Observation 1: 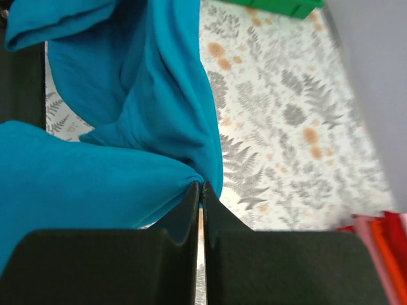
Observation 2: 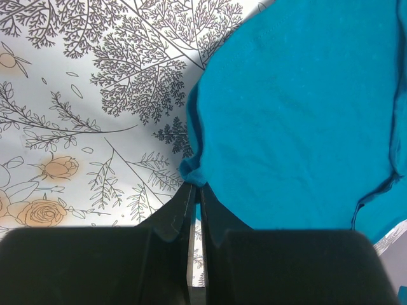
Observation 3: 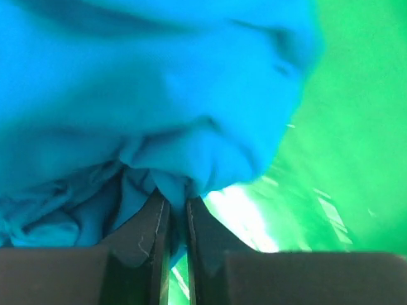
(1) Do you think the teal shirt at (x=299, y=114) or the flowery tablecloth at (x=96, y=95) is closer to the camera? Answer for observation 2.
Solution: flowery tablecloth
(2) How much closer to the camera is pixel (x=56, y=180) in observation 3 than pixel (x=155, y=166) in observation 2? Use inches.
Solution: 2.2
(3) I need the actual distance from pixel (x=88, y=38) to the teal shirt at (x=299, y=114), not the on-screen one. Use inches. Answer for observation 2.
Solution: 7.2
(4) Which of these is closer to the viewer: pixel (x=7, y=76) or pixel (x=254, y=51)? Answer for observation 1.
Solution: pixel (x=7, y=76)
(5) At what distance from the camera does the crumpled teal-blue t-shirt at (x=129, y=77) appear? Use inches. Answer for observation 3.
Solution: 4.9
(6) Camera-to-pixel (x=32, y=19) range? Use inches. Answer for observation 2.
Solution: 4.6
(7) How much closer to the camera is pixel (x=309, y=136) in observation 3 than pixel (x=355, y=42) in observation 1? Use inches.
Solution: 18.1
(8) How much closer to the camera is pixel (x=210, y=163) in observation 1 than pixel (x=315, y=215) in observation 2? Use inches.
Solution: 7.5
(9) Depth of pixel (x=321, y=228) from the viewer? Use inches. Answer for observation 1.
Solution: 19.5
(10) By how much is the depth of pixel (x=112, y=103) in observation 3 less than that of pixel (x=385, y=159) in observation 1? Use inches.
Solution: 19.1
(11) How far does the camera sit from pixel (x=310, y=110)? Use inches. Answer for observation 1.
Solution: 23.1
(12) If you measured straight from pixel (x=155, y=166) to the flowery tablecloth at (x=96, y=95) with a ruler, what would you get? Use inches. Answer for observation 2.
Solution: 2.7
